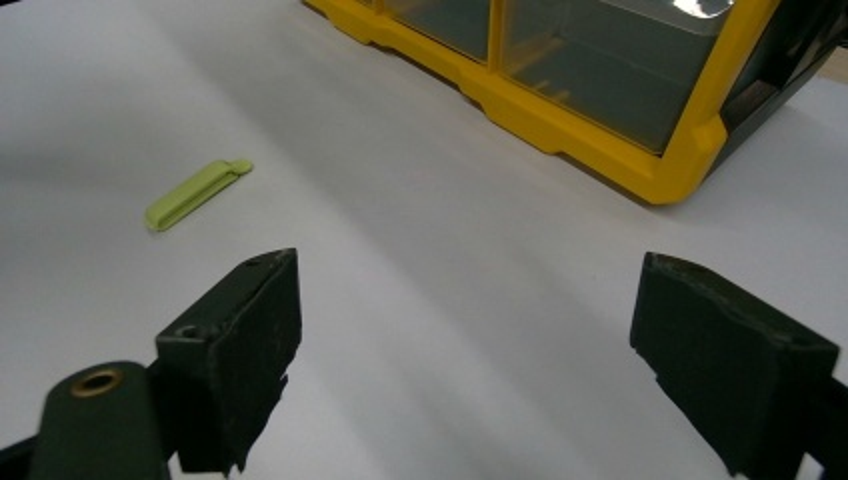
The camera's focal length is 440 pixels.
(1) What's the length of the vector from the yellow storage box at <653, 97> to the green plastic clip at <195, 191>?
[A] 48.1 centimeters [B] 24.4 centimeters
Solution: [B] 24.4 centimeters
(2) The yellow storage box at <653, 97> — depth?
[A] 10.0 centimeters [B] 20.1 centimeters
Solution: [B] 20.1 centimeters
